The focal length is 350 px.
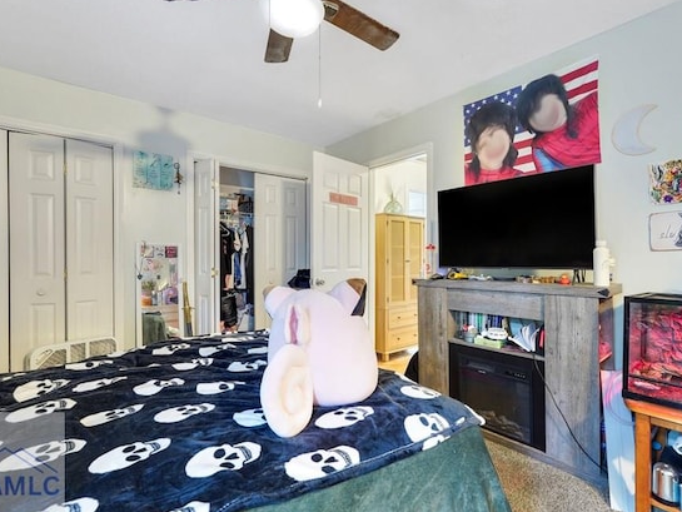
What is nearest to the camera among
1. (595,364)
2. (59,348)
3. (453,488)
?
(453,488)

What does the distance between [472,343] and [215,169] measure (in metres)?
2.66

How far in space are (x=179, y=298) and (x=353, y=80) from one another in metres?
2.36

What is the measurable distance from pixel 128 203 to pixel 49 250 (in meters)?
0.64

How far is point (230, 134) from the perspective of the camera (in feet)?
11.5

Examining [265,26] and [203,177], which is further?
[203,177]

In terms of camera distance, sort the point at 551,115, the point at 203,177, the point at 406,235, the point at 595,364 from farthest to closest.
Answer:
the point at 406,235 → the point at 203,177 → the point at 551,115 → the point at 595,364

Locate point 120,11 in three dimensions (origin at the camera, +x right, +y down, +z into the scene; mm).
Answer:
(-1150, -1278, 1894)

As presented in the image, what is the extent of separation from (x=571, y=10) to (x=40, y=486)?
2775mm

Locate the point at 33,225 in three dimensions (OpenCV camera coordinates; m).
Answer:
(-2.22, -0.22, 2.62)

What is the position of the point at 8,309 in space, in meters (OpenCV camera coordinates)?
(-2.31, 0.38, 2.52)

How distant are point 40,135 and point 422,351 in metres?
3.21

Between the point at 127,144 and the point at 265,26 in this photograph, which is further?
the point at 127,144

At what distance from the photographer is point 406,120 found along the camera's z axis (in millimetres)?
3172

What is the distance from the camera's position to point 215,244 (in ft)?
11.0

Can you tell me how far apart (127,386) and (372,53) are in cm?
223

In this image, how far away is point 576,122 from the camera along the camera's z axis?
6.93ft

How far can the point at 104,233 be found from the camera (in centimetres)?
289

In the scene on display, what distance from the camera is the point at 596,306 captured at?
5.70ft

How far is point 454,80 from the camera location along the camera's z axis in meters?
2.57

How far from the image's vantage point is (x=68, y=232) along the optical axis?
2749 millimetres

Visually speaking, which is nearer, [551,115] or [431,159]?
[551,115]

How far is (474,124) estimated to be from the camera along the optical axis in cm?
262
